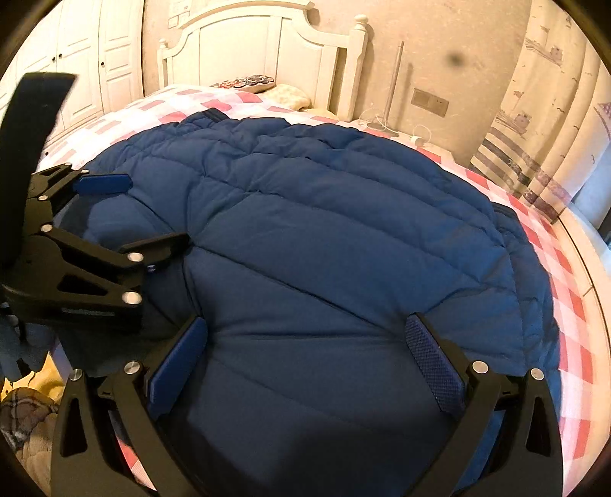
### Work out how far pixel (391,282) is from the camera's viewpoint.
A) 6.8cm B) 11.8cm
B

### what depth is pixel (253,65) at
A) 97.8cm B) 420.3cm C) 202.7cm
A

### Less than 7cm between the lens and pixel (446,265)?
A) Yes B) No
B

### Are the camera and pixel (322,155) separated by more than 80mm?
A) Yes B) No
A

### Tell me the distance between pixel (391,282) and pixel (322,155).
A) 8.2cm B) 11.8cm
B

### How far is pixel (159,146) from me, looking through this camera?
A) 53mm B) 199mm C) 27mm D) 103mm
B

